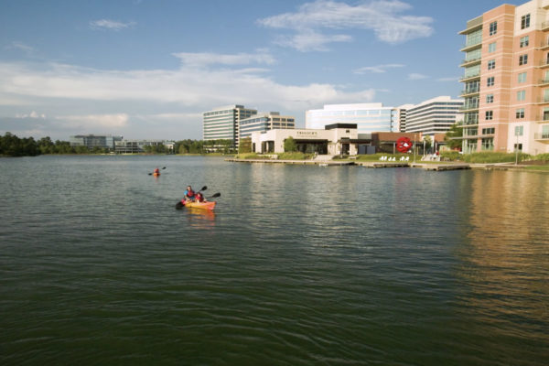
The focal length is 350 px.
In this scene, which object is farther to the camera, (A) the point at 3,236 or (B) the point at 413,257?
(A) the point at 3,236

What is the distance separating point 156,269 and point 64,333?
4.36 meters

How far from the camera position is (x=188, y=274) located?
12.4m

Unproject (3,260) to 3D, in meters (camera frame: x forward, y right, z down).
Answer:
(13.85, -10.61, 3.03)

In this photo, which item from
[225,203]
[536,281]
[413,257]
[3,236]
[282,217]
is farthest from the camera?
[225,203]

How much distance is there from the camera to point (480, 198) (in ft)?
99.9

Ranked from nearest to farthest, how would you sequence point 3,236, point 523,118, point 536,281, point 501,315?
1. point 501,315
2. point 536,281
3. point 3,236
4. point 523,118

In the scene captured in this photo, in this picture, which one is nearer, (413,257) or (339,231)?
(413,257)

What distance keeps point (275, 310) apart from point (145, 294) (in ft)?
13.5

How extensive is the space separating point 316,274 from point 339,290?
5.03ft

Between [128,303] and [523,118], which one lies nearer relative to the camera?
[128,303]

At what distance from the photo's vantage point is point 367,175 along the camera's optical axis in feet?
198

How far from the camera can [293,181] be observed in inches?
1896

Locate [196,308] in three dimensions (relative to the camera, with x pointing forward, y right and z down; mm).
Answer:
(9828, -2172, 3493)

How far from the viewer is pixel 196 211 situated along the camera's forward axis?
24.4 metres

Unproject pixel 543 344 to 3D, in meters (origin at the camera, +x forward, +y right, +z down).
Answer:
(8.06, 6.14, 3.68)

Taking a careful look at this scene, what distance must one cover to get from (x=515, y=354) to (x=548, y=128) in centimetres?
7573

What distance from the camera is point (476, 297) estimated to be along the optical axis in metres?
10.5

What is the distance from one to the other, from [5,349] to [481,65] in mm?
89340

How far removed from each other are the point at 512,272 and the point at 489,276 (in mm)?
1127

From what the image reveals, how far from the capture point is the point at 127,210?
2491cm

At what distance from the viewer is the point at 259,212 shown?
24.2m

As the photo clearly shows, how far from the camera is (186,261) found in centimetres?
1380
